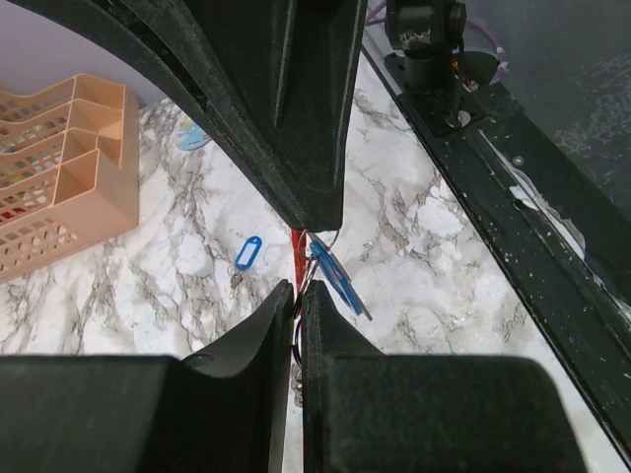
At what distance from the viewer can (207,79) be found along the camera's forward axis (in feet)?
0.343

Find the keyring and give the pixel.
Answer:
[301,255]

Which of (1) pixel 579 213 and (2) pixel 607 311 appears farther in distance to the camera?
(1) pixel 579 213

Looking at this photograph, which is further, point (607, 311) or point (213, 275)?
point (213, 275)

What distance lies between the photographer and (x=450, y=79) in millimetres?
523

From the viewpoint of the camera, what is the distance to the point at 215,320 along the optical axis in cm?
44.3

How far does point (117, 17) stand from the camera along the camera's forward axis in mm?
108

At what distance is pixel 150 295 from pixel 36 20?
49.8 centimetres

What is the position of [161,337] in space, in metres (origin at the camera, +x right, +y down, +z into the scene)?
(-0.185, 0.112, 0.450)

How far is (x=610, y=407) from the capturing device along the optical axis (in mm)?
305

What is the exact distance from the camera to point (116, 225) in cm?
54.7

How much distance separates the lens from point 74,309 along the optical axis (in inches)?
20.04

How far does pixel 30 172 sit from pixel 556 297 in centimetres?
76.3

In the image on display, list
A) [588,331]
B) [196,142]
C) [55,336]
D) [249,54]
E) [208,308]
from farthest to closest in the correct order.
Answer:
1. [196,142]
2. [55,336]
3. [208,308]
4. [588,331]
5. [249,54]

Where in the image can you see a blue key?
[335, 277]

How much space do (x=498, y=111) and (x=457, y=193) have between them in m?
0.135

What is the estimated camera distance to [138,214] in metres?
0.573

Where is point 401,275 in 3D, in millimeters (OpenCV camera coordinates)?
(88, 36, 412)

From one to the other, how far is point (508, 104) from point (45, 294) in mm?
678
